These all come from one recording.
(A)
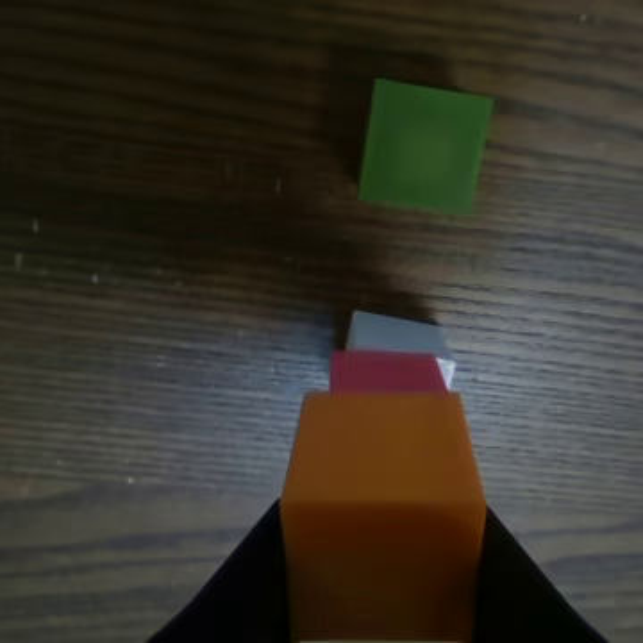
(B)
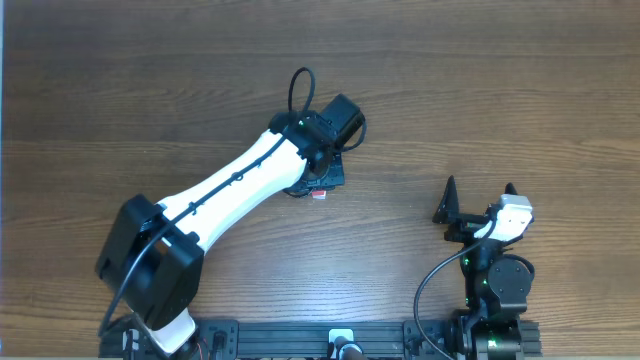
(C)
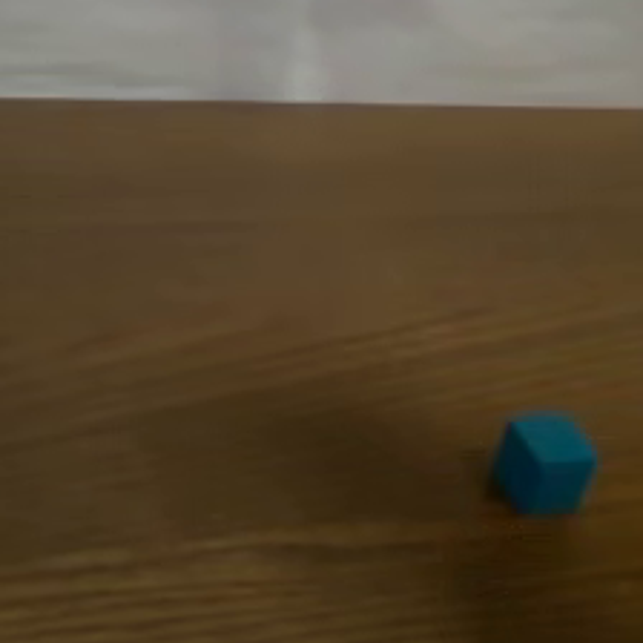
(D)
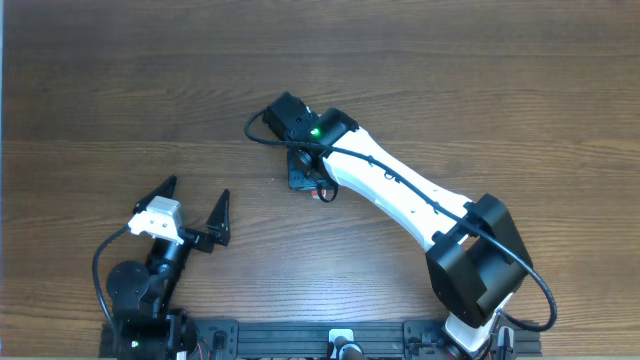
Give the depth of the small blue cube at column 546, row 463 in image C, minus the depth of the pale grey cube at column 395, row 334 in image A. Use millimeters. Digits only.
191
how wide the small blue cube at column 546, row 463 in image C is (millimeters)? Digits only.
39
